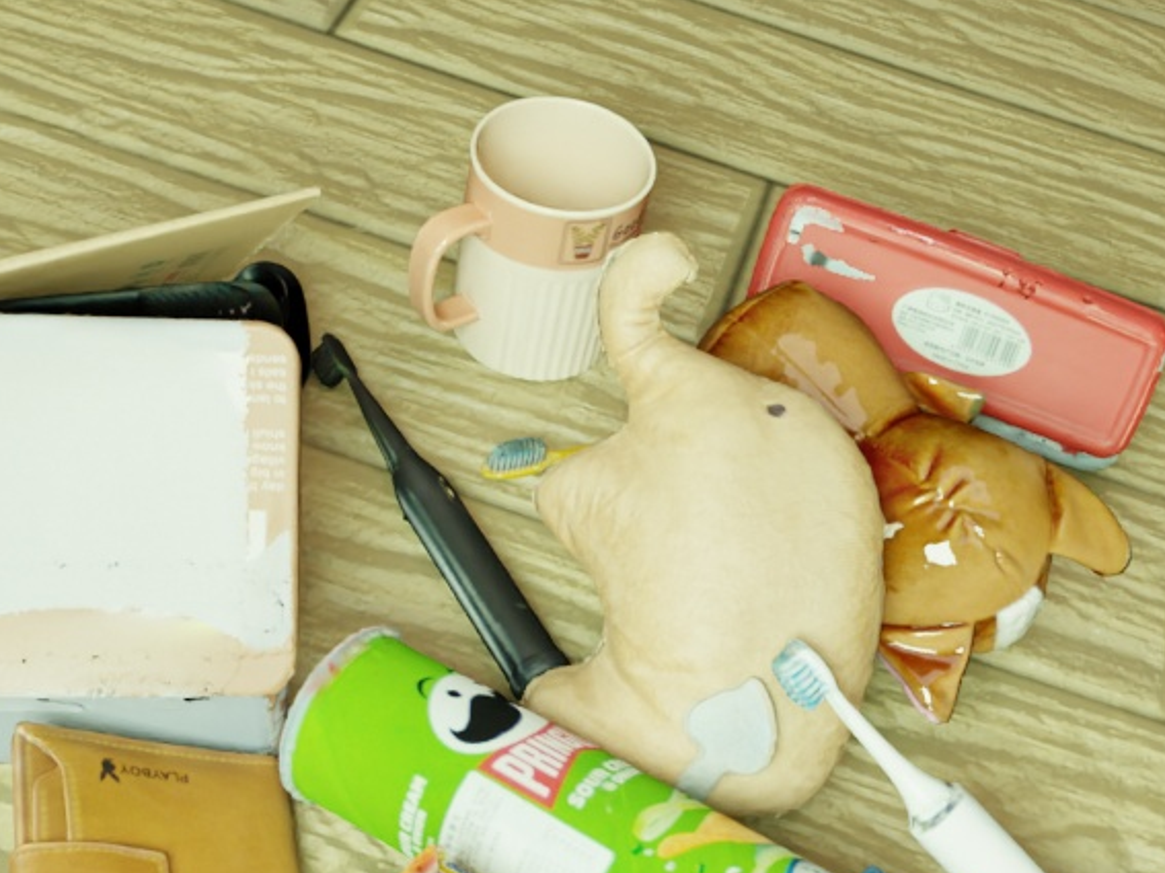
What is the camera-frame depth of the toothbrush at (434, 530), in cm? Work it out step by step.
Edge pixels: (321, 337), (541, 676)
True size across the line of sight ~ 17.3 cm
Apparent size = sqrt((541 - 321)**2 + (676 - 337)**2) = 404 px
Focal length ~ 1890 px
Distance = focal length * true size / apparent size = 1890 * 17.3 / 404 = 80.9 cm
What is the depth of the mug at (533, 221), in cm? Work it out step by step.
Edge pixels: (574, 97), (481, 365)
True size across the line of sight ~ 13.0 cm
Apparent size = sqrt((574 - 481)**2 + (365 - 97)**2) = 284 px
Distance = focal length * true size / apparent size = 1890 * 13.0 / 284 = 86.5 cm
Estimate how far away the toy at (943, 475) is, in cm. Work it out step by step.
Edge pixels: (747, 298), (1027, 632)
True size across the line of sight ~ 18.7 cm
Apparent size = sqrt((1027 - 747)**2 + (632 - 298)**2) = 436 px
Distance = focal length * true size / apparent size = 1890 * 18.7 / 436 = 81.1 cm
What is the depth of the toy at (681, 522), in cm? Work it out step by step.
Edge pixels: (681, 240), (681, 789)
True size across the line of sight ~ 21.3 cm
Apparent size = 789 - 240 = 549 px
Distance = focal length * true size / apparent size = 1890 * 21.3 / 549 = 73.3 cm
